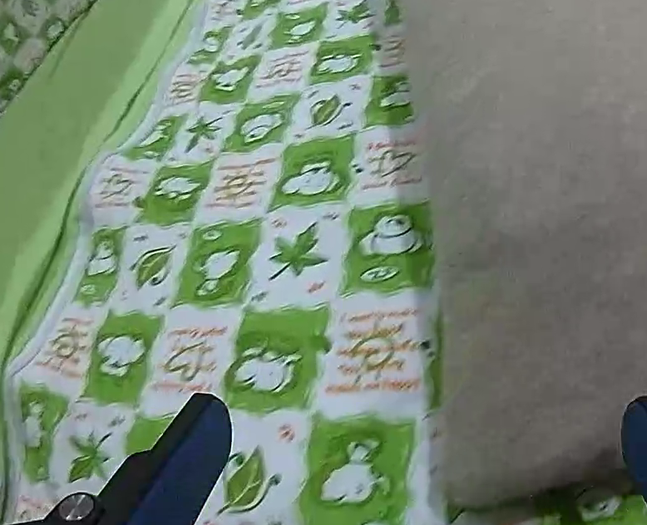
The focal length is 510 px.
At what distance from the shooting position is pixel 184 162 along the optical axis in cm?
28.3

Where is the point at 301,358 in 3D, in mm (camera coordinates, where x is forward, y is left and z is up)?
(192, 9, -36)

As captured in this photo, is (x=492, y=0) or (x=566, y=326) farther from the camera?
(x=492, y=0)

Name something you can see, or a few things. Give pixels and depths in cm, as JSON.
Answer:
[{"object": "folded beige garment", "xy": [644, 197], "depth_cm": 12.8}, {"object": "green-and-white checked bedspread", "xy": [237, 280], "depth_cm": 22.3}]

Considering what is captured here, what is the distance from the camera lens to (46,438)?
0.670ft

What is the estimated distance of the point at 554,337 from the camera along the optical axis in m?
0.13

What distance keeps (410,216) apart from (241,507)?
134 millimetres

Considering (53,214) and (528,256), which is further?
(53,214)

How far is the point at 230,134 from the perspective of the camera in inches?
11.26

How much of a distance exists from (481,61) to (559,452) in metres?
0.14

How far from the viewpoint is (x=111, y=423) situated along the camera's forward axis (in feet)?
0.66

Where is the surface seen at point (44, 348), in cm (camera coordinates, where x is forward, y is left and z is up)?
(23.5, 14.6, -4.3)

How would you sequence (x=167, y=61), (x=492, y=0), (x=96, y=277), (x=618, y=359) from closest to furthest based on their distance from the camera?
1. (x=618, y=359)
2. (x=492, y=0)
3. (x=96, y=277)
4. (x=167, y=61)

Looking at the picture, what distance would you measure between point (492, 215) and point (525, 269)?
19 mm

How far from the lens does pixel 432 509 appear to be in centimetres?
14.3

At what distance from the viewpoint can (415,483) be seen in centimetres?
15.1

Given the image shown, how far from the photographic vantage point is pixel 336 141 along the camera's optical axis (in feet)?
0.83

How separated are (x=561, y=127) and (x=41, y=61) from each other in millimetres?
521
